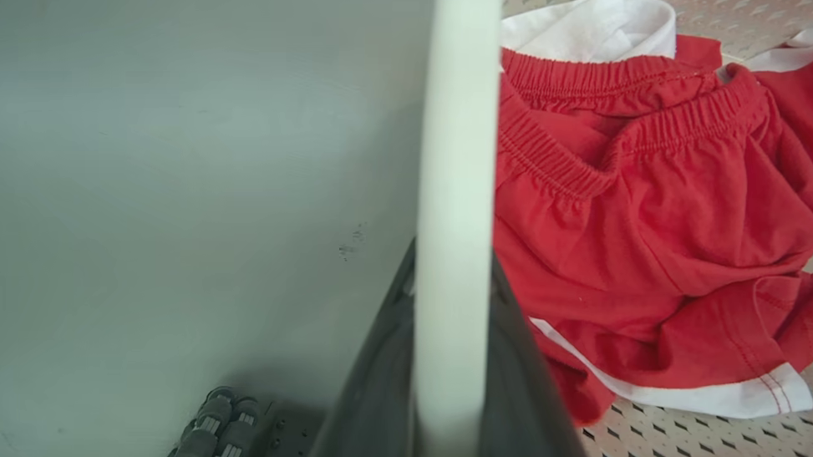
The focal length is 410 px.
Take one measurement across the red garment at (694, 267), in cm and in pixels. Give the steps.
True span ≈ 18.8 cm
Endpoints: (690, 411), (703, 37)
Span in pixels = √((703 − 690)² + (411 − 37)²) = 374 px
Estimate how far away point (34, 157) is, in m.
0.180
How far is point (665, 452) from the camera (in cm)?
17.6
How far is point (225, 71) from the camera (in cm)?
19.4
